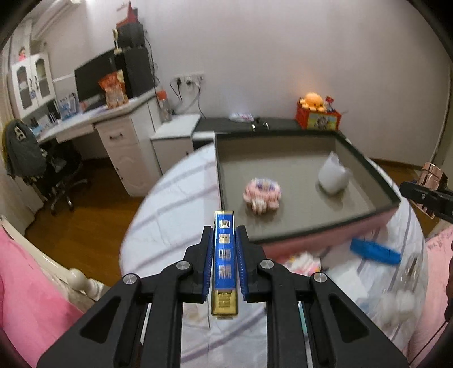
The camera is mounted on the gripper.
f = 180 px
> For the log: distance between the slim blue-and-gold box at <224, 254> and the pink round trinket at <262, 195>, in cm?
14.7 centimetres
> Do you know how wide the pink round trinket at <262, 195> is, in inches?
2.0 inches
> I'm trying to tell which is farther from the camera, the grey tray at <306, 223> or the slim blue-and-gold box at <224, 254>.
the grey tray
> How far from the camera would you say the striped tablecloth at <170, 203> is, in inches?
10.6 inches
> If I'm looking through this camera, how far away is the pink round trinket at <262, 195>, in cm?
23.3 centimetres
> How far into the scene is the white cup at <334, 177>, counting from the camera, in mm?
233 millimetres
